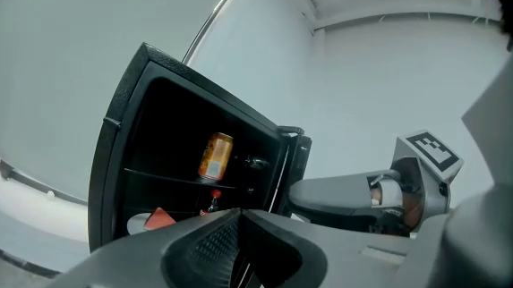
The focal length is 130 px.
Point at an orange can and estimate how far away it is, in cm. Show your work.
Position in the image: (220, 144)
Endpoints: (204, 153), (227, 161)
Apparent size = √((227 − 204)² + (161 − 153)²) = 24 px
True size ≈ 5.6 cm
Depth = focal length × true size / apparent size = 130 × 5.6 / 24 = 30.3 cm
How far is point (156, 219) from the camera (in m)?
0.299
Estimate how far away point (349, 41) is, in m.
0.984
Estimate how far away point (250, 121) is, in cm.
25.5
